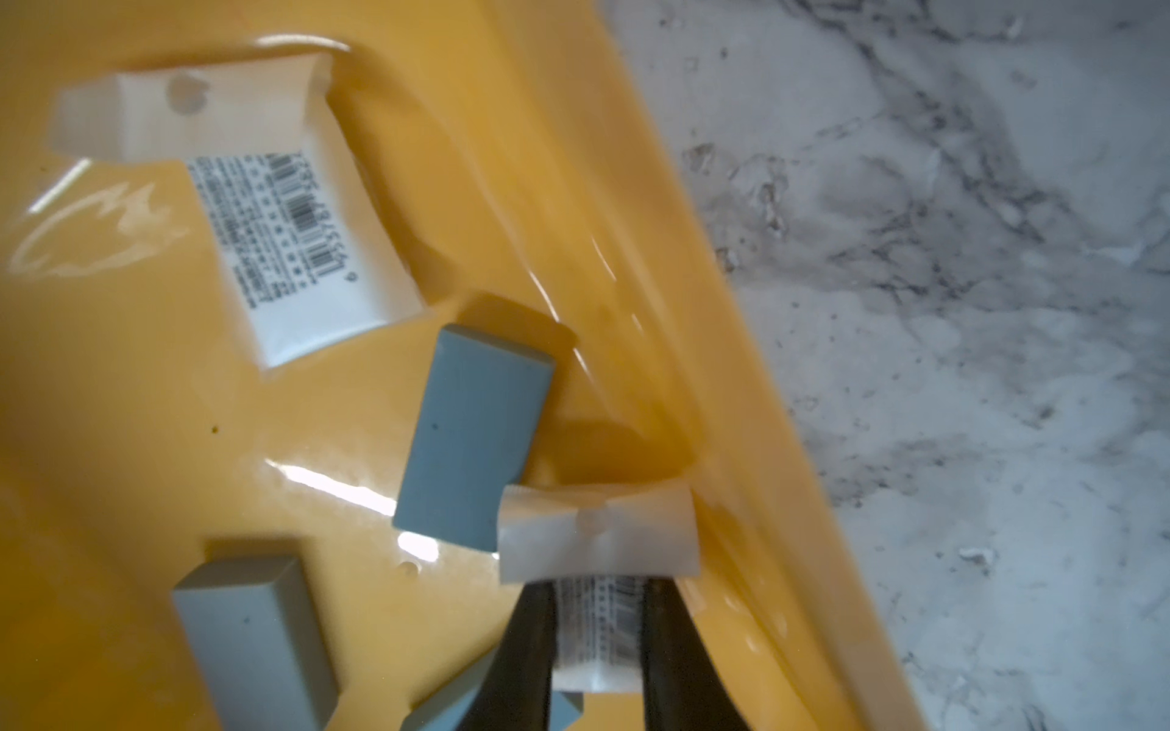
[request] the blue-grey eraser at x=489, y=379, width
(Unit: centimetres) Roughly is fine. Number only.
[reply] 2
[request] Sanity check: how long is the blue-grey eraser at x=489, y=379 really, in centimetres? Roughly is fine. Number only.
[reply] 4
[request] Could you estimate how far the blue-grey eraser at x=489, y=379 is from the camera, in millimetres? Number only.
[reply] 81
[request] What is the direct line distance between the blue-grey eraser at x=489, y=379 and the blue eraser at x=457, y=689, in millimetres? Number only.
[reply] 83
